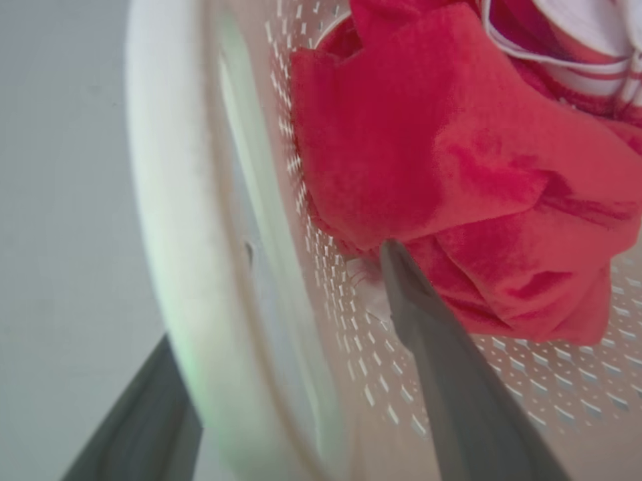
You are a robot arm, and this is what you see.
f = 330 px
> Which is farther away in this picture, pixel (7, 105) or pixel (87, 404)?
Pixel (87, 404).
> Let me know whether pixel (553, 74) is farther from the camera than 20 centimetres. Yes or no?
No.
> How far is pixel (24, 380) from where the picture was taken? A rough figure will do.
27 centimetres.
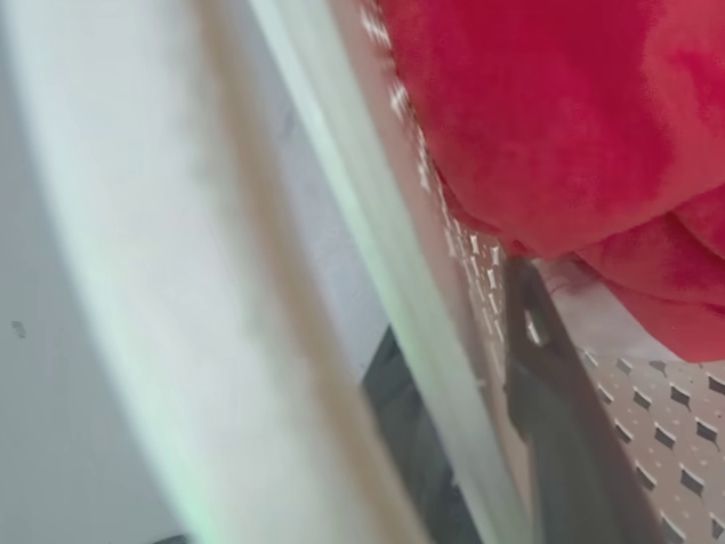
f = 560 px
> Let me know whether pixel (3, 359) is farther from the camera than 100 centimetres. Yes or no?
No.
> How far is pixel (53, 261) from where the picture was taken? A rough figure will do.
45 centimetres.
